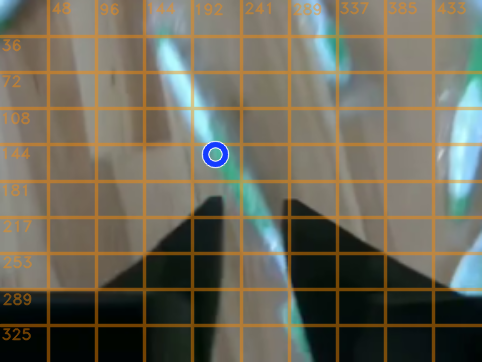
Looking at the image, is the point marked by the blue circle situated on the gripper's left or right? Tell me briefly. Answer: Pretty sure it's left.
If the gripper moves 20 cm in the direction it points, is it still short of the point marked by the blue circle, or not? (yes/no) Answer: no
